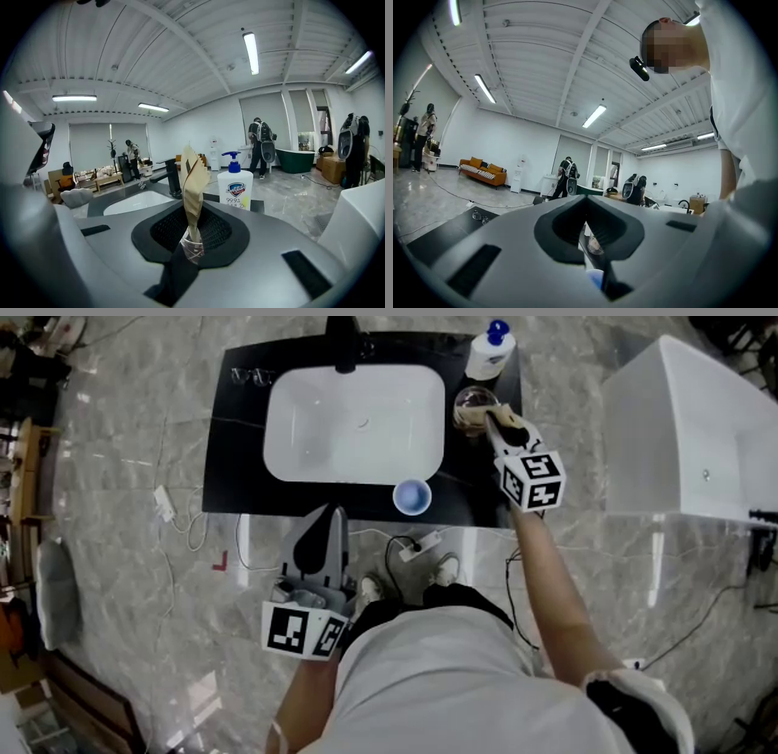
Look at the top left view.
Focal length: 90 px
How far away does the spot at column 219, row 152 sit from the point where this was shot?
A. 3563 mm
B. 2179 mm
A
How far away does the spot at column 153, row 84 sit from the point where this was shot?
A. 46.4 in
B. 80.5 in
B
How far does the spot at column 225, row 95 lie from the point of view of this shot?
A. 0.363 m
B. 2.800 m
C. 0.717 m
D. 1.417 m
B
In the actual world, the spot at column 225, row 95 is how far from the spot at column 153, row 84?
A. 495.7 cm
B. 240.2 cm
B
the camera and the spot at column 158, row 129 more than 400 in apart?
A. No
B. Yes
A
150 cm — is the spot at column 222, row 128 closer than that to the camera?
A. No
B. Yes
A
